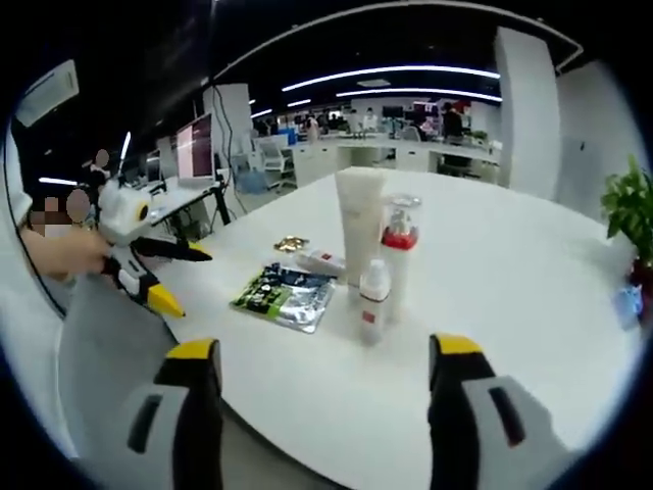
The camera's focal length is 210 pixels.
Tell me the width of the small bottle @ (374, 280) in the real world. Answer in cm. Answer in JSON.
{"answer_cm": 2.7}
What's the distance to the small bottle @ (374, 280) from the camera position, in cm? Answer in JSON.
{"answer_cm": 20.3}
